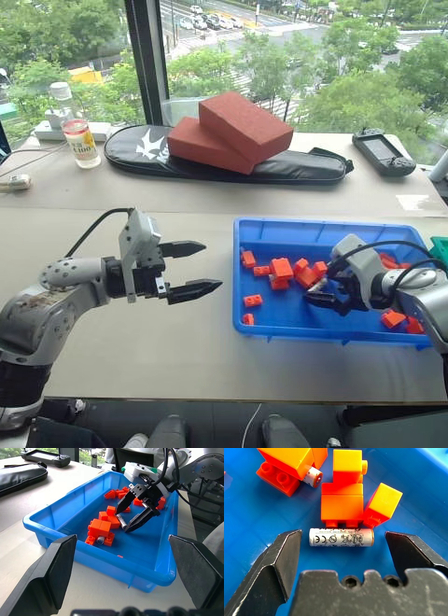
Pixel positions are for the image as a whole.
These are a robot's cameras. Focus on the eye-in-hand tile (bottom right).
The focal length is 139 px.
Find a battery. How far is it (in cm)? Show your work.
Pixel: (342, 537)
Edge pixels: (309, 537), (374, 537)
Span in pixels = 374 - 309 = 65 px
Real span ≈ 4.7 cm
Distance = focal length · real span / span in pixels = 139 · 4.7 / 65 = 10.1 cm
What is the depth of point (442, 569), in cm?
6.1
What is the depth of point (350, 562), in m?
0.111
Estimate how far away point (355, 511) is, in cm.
10.3
